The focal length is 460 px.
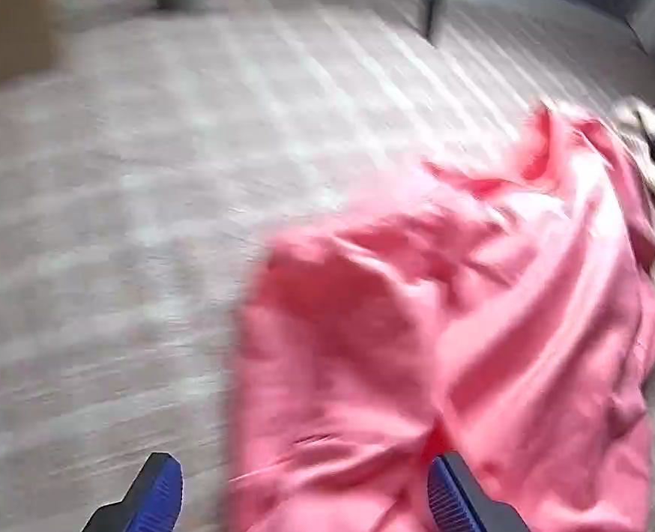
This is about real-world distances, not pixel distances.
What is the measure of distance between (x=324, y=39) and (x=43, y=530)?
392 mm

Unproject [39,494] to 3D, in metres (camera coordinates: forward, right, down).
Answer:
(0.160, -0.131, 0.099)

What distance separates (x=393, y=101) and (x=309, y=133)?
79 mm

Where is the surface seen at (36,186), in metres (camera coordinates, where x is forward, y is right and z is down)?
(0.235, -0.172, -0.054)

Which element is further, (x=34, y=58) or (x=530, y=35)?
(x=530, y=35)

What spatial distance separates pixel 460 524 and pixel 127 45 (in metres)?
0.371

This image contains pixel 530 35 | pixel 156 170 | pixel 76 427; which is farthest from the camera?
pixel 530 35

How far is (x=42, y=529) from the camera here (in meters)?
0.152

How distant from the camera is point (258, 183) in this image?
10.45 inches

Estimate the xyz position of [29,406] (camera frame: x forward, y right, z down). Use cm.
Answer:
(17.9, -14.1, 6.2)

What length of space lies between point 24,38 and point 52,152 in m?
0.128

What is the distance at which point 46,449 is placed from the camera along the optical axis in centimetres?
17.1

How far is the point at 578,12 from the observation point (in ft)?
2.086

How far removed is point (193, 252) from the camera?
0.235 metres

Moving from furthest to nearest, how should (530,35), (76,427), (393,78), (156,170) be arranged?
1. (530,35)
2. (393,78)
3. (156,170)
4. (76,427)

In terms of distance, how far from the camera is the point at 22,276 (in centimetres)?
20.8

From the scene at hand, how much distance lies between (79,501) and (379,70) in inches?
14.00

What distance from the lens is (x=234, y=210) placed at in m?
0.253

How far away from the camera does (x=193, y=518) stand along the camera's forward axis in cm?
17.3

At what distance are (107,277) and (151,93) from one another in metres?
0.142

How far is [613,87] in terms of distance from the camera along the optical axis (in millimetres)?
494

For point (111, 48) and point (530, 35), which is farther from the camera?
point (530, 35)
